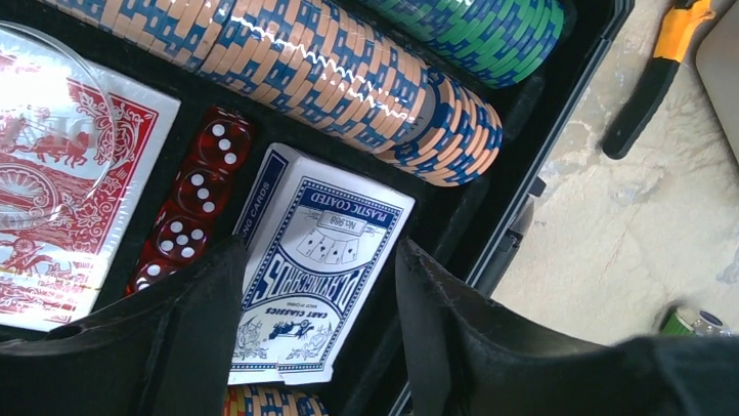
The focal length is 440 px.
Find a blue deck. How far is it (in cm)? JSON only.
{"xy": [318, 252], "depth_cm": 16.8}
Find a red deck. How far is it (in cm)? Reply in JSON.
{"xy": [6, 221], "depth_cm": 12.8}
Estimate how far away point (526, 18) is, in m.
0.150
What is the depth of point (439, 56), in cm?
16.6
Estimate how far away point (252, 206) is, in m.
0.156
